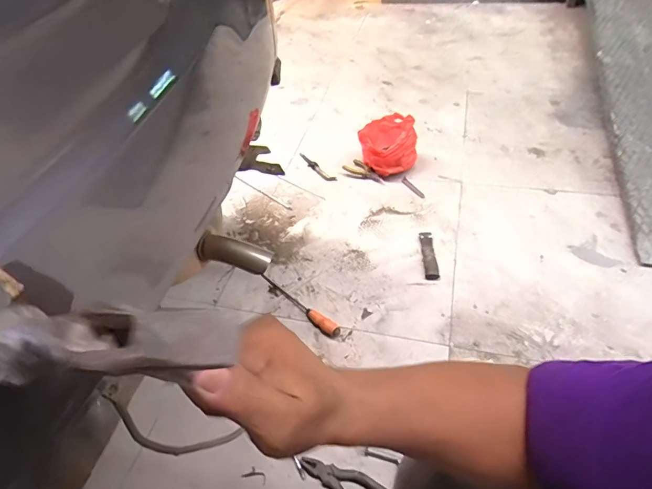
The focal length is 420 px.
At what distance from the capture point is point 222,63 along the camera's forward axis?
0.701m

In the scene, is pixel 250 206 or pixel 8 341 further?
pixel 250 206

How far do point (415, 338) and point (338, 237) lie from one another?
37.0 centimetres

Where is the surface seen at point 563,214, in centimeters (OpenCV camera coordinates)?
(65.4, -8.2, 115.1)

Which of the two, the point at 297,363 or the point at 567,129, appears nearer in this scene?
the point at 297,363

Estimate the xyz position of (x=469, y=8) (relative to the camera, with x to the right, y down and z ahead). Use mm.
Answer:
(719, -1183, 2092)

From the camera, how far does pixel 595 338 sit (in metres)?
0.910

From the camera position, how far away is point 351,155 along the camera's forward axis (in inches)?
56.02

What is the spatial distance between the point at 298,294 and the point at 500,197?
2.182 feet

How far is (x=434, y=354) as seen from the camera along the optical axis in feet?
3.015

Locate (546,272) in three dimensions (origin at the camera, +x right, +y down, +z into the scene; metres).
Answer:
(0.537, 0.067, 1.017)

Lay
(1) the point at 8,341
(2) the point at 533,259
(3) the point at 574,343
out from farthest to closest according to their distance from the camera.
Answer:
1. (2) the point at 533,259
2. (3) the point at 574,343
3. (1) the point at 8,341

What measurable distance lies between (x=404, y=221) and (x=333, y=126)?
1.869 feet

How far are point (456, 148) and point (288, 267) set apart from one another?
71.5 cm

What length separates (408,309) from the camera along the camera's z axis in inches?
39.94

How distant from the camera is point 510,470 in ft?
1.004

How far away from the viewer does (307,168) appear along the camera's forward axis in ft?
4.652

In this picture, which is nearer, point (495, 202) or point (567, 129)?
point (495, 202)

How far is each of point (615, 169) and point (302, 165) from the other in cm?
95.4

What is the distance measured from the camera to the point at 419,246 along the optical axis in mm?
1134

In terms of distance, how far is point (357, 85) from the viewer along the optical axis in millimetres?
1761

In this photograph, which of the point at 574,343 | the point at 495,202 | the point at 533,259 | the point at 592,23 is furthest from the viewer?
the point at 592,23

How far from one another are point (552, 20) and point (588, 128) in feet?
2.607
